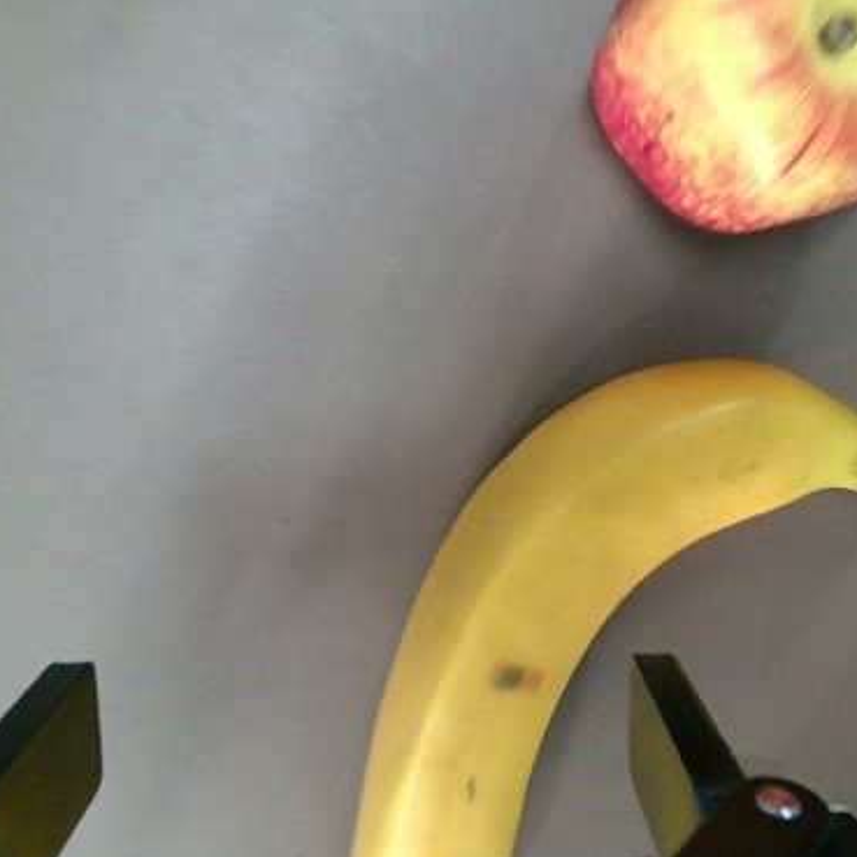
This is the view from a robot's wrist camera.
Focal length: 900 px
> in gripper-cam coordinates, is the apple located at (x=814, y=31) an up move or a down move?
up
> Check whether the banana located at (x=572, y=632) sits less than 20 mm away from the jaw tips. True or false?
False.
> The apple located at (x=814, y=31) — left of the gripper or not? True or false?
False.
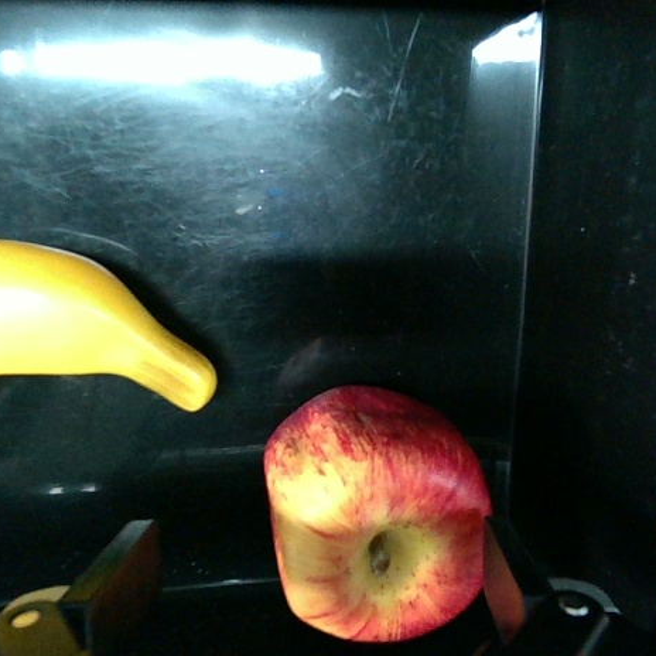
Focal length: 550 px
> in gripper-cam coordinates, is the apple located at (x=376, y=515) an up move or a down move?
up
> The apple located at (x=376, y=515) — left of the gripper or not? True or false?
False.
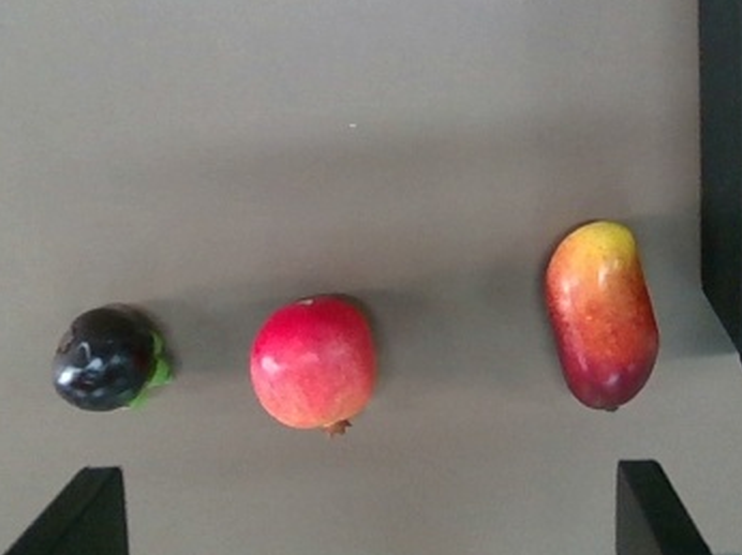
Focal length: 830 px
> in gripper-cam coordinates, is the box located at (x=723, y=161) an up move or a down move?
up
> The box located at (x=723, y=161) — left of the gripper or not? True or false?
False.
